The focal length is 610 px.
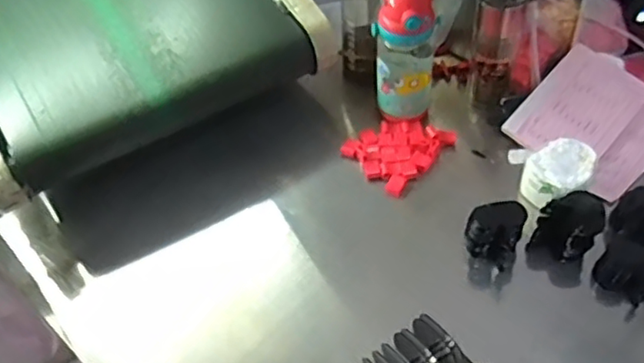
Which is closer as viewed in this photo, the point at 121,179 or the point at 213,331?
the point at 213,331

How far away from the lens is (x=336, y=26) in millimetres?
944

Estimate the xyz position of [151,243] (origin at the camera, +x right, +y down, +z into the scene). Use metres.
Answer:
(-0.294, 0.109, 1.054)

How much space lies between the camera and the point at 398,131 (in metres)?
0.88

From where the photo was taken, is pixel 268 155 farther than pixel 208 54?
Yes

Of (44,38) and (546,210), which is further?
(44,38)

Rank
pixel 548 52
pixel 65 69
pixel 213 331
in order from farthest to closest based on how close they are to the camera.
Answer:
pixel 548 52, pixel 65 69, pixel 213 331

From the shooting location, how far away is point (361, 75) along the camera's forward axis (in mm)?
946

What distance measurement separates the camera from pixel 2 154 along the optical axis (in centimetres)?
71.5

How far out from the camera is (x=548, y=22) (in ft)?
2.90

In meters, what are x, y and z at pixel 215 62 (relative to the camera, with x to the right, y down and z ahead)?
(-0.138, -0.151, 0.802)

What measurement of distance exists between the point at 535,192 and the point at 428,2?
0.877 ft

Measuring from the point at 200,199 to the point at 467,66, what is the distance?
1.593 ft

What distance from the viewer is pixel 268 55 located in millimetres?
827

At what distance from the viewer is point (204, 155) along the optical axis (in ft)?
3.33

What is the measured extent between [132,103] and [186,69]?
0.08 meters

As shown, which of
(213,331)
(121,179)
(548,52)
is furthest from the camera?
(121,179)

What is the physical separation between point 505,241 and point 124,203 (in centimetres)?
62.9

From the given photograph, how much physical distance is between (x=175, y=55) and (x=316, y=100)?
0.28m

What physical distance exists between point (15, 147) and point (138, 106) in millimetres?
151

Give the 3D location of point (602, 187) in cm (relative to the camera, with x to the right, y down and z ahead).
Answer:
(36.0, 0.9, 79.2)

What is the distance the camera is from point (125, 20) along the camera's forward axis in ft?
2.77

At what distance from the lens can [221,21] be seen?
33.05 inches
